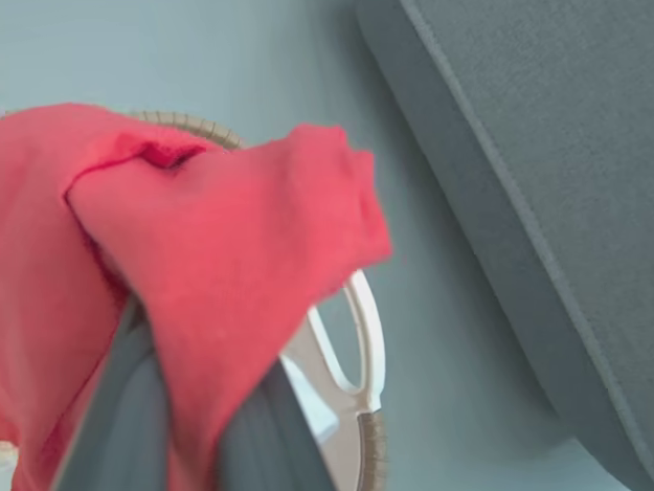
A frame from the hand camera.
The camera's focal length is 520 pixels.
3D dist the spot at pixel (581, 73) to the spot at pixel (641, 129) ... 4.7 centimetres
the spot at pixel (541, 335) to the spot at pixel (433, 398) dist ... 9.9 centimetres
the spot at pixel (496, 352) distance to camera ... 51.5 centimetres
the spot at pixel (641, 129) depth estimate ... 32.7 centimetres
measured depth of the spot at pixel (541, 335) ... 43.7 centimetres
depth to the spot at pixel (433, 398) ... 46.7 centimetres
